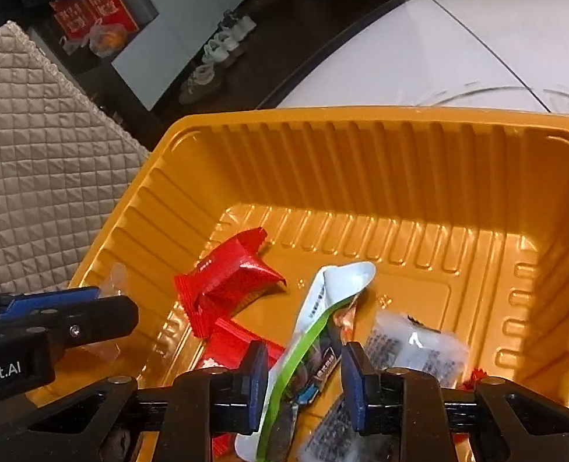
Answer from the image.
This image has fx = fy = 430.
Check the photo: how much farther is pixel (159, 299) than pixel (316, 443)?

103mm

Check the photo: how much farther is pixel (242, 108) than pixel (110, 366)?

1563mm

Check the photo: how much farther is pixel (247, 47) than pixel (0, 96)?

1549mm

Guess how far pixel (248, 188) is from the lens.

305mm

